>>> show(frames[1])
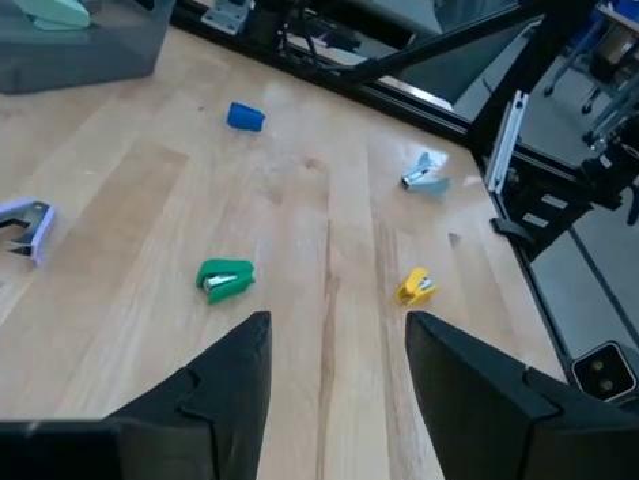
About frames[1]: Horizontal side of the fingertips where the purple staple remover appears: left
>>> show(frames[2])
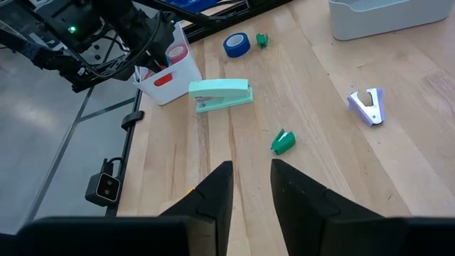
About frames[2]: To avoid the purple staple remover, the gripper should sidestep left.
